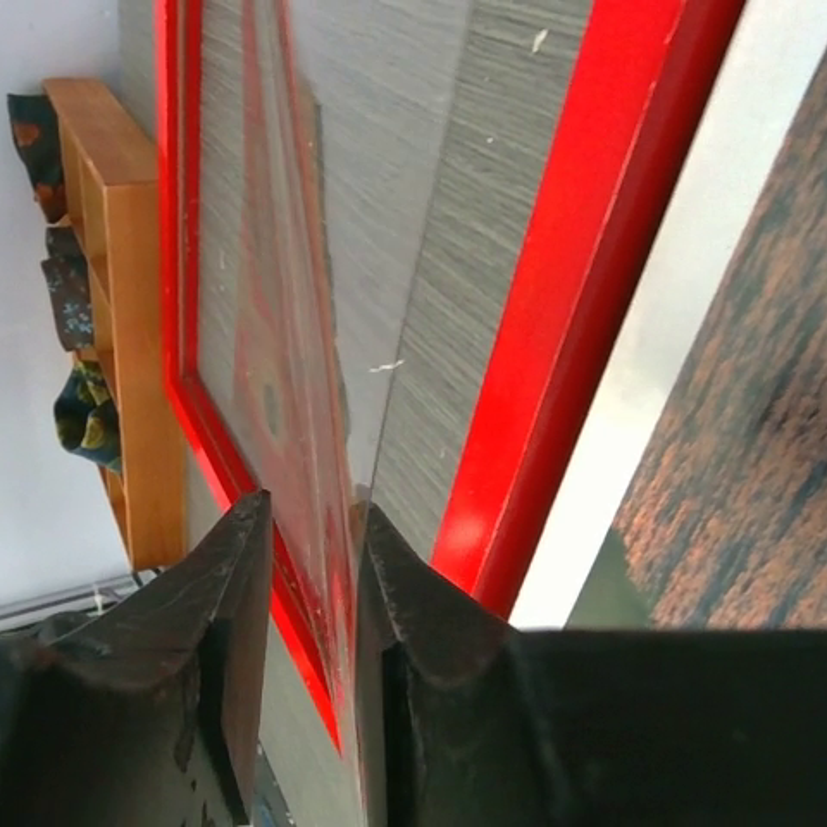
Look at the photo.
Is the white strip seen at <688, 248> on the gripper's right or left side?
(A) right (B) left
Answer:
A
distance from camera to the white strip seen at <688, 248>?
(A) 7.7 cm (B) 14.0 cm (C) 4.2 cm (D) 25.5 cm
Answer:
B
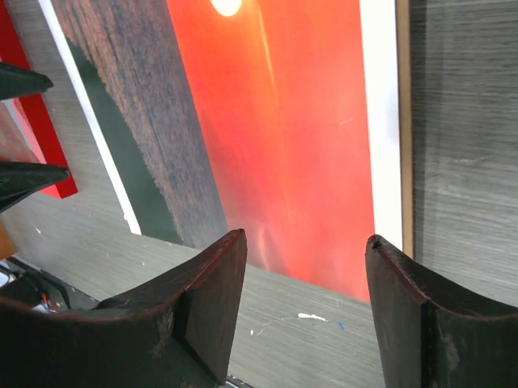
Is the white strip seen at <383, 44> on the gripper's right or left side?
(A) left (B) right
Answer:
B
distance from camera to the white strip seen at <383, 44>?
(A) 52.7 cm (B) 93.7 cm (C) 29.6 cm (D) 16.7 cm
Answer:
D
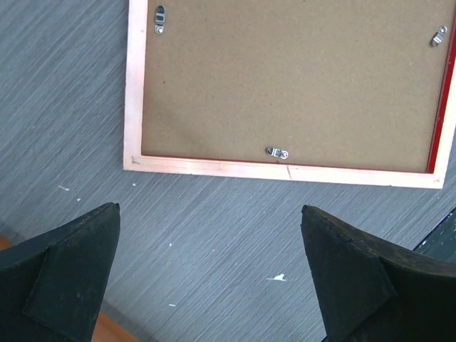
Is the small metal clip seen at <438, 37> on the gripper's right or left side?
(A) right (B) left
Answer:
A
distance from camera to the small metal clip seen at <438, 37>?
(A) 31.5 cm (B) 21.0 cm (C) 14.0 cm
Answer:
A
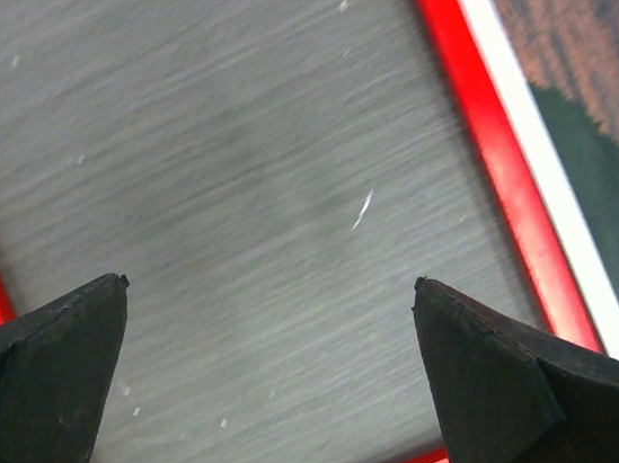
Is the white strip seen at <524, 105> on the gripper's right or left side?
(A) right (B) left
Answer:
A
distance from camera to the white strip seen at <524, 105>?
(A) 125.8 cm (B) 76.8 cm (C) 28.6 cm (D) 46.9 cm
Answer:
C
